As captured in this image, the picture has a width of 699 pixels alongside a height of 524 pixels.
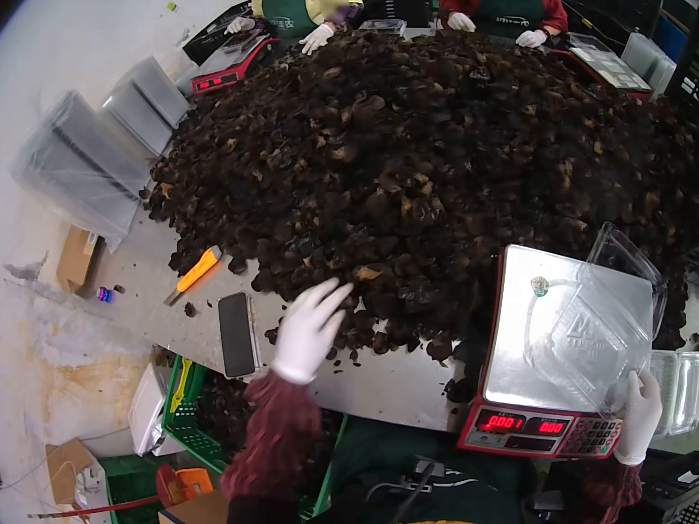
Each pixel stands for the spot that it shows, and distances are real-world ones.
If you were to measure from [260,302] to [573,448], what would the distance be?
2.073 ft

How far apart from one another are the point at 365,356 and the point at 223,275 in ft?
1.152

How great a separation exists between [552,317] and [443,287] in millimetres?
176

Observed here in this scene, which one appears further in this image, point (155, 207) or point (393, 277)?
point (155, 207)

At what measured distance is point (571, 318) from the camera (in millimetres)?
307

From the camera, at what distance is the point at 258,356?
499mm

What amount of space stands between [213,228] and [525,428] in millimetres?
717

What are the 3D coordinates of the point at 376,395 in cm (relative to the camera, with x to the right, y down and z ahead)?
(4.2, 21.8, 43.5)

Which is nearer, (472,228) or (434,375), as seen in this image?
(434,375)

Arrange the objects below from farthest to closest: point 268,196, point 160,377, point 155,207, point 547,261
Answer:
point 160,377
point 155,207
point 268,196
point 547,261

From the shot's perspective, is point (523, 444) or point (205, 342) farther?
point (205, 342)

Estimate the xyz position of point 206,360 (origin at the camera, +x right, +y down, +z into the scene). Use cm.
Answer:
(-30.5, 20.1, 53.0)

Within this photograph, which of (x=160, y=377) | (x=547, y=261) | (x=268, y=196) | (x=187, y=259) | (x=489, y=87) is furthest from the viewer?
(x=160, y=377)

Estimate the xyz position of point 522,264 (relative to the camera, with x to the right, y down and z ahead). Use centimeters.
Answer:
(24.2, 0.1, 35.2)

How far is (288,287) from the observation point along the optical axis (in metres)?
0.518

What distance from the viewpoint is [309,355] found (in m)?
0.347

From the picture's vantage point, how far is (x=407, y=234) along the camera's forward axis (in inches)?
18.19

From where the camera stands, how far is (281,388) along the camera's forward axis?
0.326m

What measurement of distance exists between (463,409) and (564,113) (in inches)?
21.88

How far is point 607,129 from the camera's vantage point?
1.087 feet

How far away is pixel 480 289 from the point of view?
1.367ft

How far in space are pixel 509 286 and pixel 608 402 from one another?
0.240 meters

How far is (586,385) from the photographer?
0.265 meters
